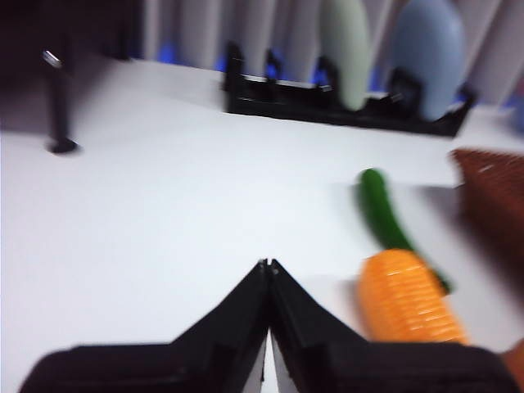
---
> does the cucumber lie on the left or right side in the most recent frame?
right
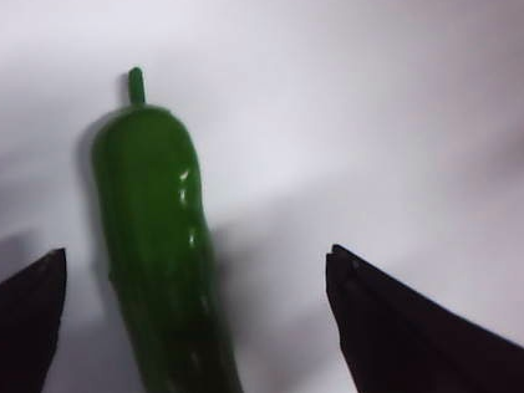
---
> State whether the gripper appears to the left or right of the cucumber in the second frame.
right
